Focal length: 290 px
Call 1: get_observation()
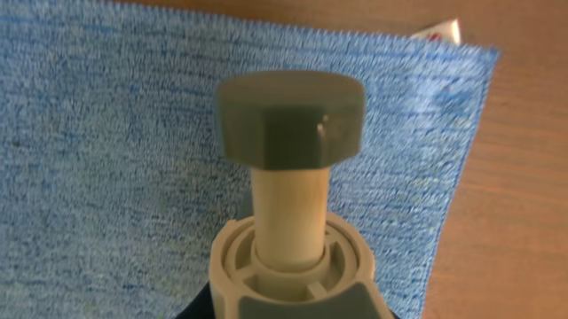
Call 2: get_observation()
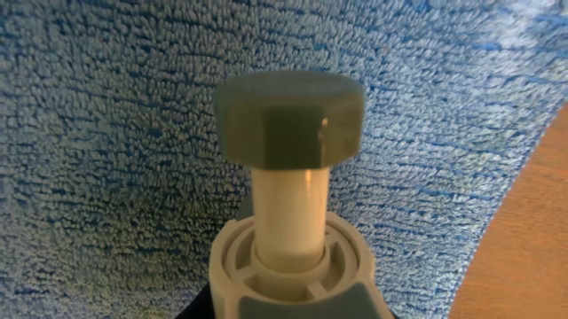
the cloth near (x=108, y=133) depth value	7.2 centimetres
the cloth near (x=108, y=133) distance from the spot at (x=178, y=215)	2.8 centimetres
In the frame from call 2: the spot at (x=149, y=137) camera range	7.3 centimetres
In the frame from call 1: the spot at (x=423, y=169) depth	12.5 centimetres
